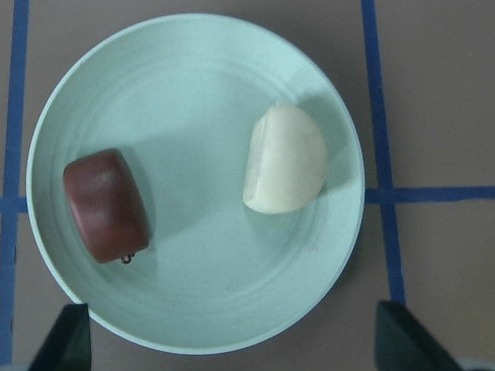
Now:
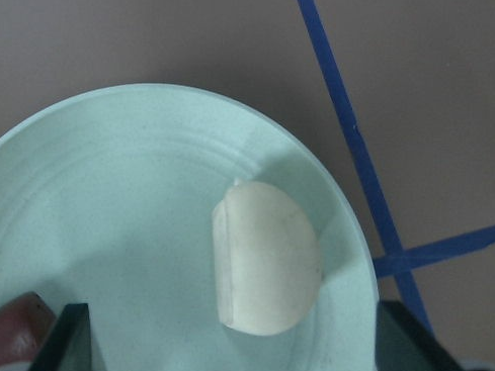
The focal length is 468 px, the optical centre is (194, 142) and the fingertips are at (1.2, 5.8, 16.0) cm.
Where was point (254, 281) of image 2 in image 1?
[274, 172]
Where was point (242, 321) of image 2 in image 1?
[260, 198]
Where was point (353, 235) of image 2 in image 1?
[356, 162]
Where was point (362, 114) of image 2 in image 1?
[388, 77]
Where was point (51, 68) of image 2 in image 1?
out of view
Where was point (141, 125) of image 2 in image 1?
[214, 49]
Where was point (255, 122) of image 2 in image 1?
[301, 64]
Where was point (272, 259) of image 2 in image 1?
[292, 160]
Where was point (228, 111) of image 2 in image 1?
[283, 51]
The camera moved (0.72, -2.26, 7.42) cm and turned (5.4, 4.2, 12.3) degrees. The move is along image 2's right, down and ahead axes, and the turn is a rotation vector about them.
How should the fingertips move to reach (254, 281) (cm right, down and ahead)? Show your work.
In image 1: (274, 172)
Lens distortion: small
Corrected for the turn = (274, 172) rotated by (-5.4, -4.2, -12.3) degrees = (249, 202)
Shift in y = 202 − 281 = -79 px
Pixels from centre = 202 − 142 = 60 px
Depth = (focal length × move down − pixels from centre × move ahead) ÷ shift = (468 × (-2.26) − 60 × 7.42) ÷ (-79) = (-1057.68 − 445.2) ÷ (-79) = -1502.88 ÷ (-79) = 19.0 cm
Right of the camera = (x − centre x) × depth ÷ focal length = (254 − 194) × 19.0 ÷ 468 = 2.4 cm
Down from the camera = (y − centre y) × depth ÷ focal length = (281 − 142) × 19.0 ÷ 468 = 5.6 cm
From the fingertips = (right, down, depth) − fingertips = (2.4, 5.6, 19.0) − (1.2, 5.8, 16.0) = (1.2, -0.2, 3.0) cm
Between the fingers? no
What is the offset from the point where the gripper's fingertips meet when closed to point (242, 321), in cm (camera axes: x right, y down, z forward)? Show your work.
In image 1: (260, 198)
Lens distortion: small
Corrected for the turn = (260, 198) rotated by (-5.4, -4.2, -12.3) degrees = (241, 230)
Shift in y = 230 − 321 = -91 px
Pixels from centre = 230 − 142 = 88 px
Depth = (focal length × move down − pixels from centre × move ahead) ÷ shift = (468 × (-2.26) − 88 × 7.42) ÷ (-91) = (-1057.68 − 652.96) ÷ (-91) = -1710.64 ÷ (-91) = 18.8 cm
Right of the camera = (x − centre x) × depth ÷ focal length = (242 − 194) × 18.8 ÷ 468 = 1.9 cm
Down from the camera = (y − centre y) × depth ÷ focal length = (321 − 142) × 18.8 ÷ 468 = 7.2 cm
From the fingertips = (right, down, depth) − fingertips = (1.9, 7.2, 18.8) − (1.2, 5.8, 16.0) = (0.7, 1.4, 2.8) cm
Between the fingers? no
